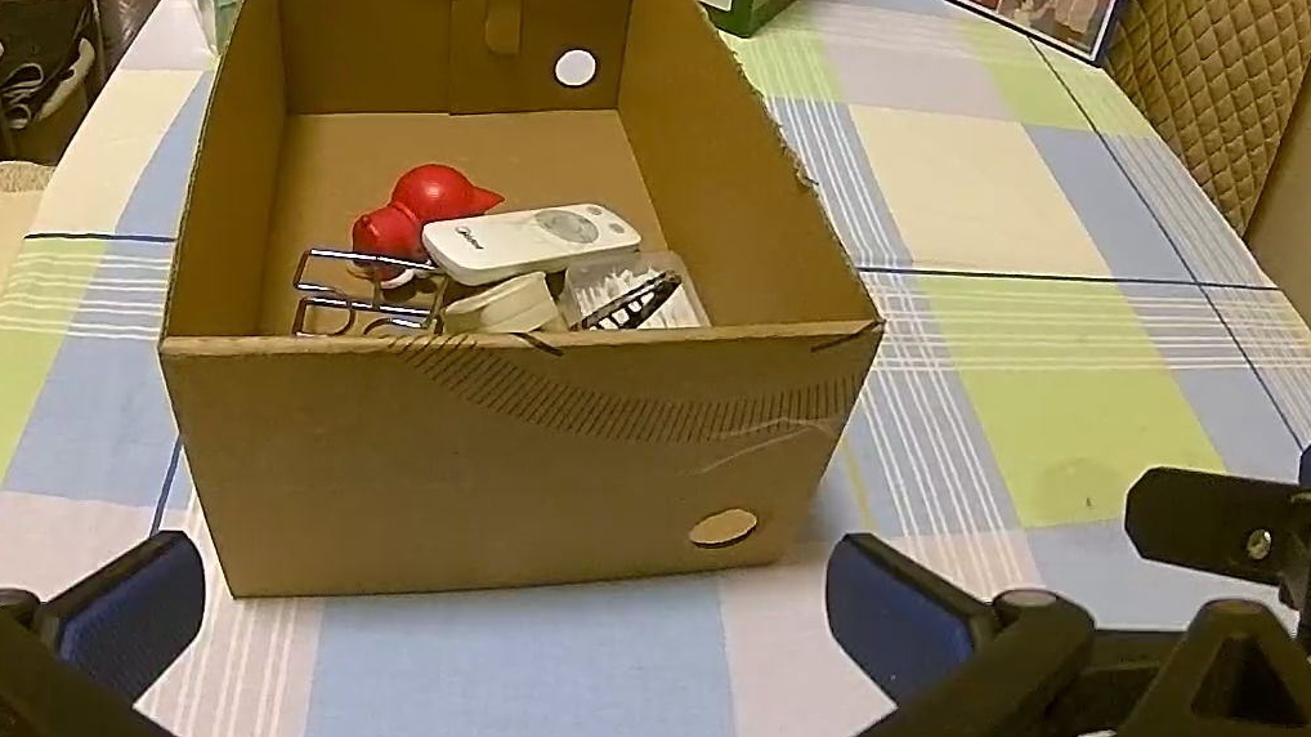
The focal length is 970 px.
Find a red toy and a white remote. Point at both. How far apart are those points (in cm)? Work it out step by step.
Red toy: at (429, 193), depth ~ 45.1 cm
White remote: at (529, 240), depth ~ 43.9 cm
Difference in the image plane ~ 5.2 cm
Depth difference = 45.1 - 43.9 = 1.2 cm
Total distance = sqrt(difference in the image plane**2 + depth difference**2) = sqrt(5.2**2 + 1.2**2) = 5.3 cm
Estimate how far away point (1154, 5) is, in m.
0.785
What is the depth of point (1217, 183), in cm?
90.5
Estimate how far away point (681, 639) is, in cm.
33.4
